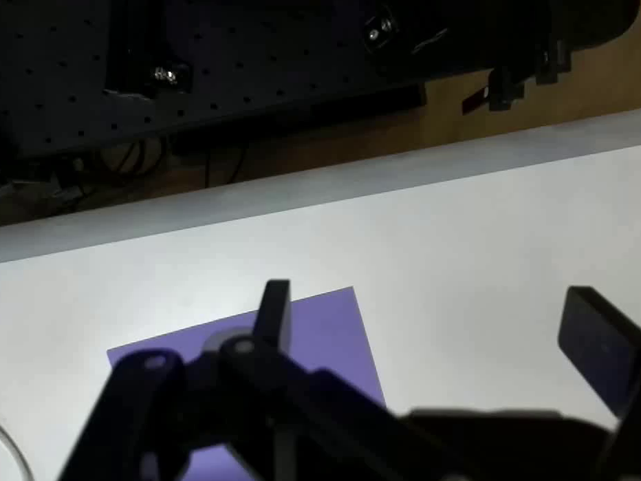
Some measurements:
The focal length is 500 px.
<question>Estimate the distance between the camera and pixel (x=337, y=170). Answer in a sentence.</question>
<answer>I'd estimate 0.476 meters.</answer>
<question>Camera-to-pixel (x=590, y=197) range? Answer in a sentence.</question>
<answer>I'd say 0.481 meters.</answer>
<question>please estimate depth for pixel (x=240, y=266)
Answer in a sentence.</question>
<answer>It's about 0.487 meters away.</answer>
<question>Checking: how far is pixel (x=552, y=280) from my camera right now? Tell me briefly.</question>
<answer>0.492 meters or so.</answer>
